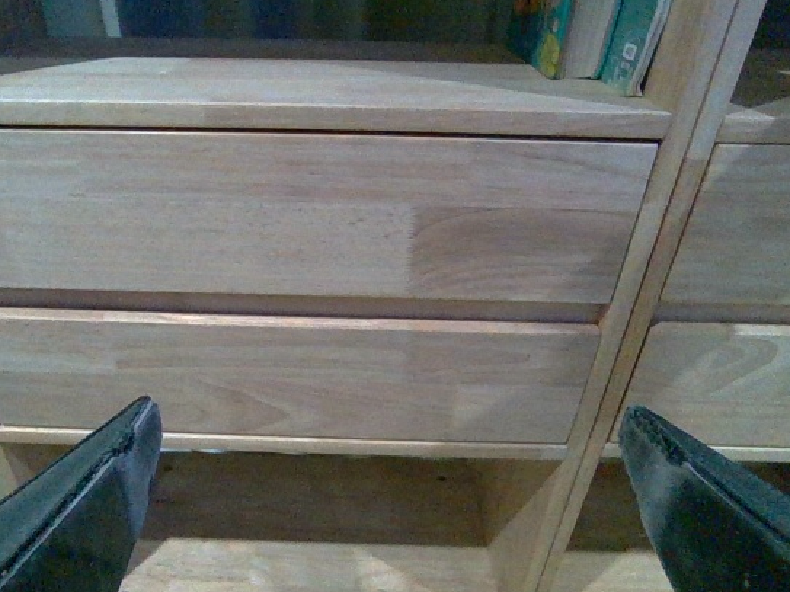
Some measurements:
Tell me the along-axis distance from the gripper's tips to the upright books at (642,12).
Answer: 372mm.
what sideways move puts the gripper in line with the upright books at (642,12)?
Answer: Right 207mm.
How far vertically does the upright books at (642,12) sit from the gripper's forward line, in the gripper's own frame?
Answer: Up 43mm.
